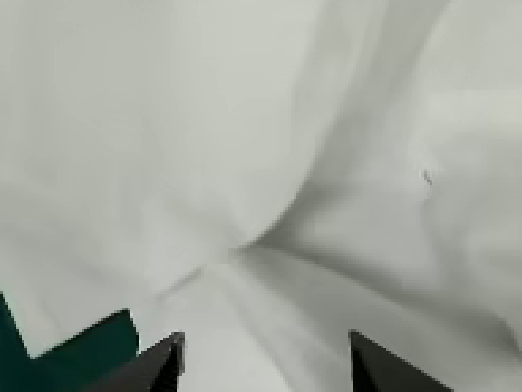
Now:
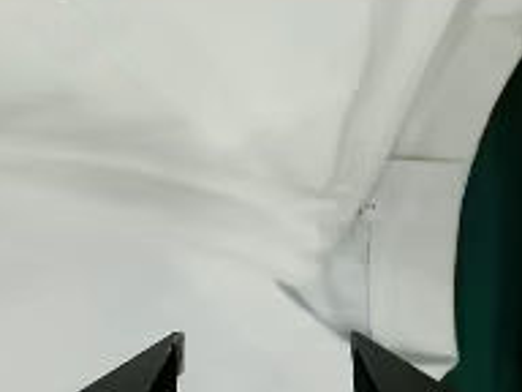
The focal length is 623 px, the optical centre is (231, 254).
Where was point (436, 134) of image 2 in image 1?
out of view
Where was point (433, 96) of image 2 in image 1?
out of view
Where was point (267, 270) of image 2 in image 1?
out of view
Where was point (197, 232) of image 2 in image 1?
out of view
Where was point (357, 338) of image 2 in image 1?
on the gripper
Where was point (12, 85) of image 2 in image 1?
out of view
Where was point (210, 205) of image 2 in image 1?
out of view
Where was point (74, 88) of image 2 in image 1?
out of view
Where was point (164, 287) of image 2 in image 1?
out of view
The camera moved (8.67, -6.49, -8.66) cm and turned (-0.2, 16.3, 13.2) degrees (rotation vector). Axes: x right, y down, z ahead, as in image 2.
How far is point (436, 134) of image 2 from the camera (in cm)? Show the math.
In image 1: out of view, so can't triangulate
Depth by eye ≈ 22.7 cm
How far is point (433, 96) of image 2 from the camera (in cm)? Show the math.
In image 1: out of view, so can't triangulate
Depth by eye ≈ 22.2 cm
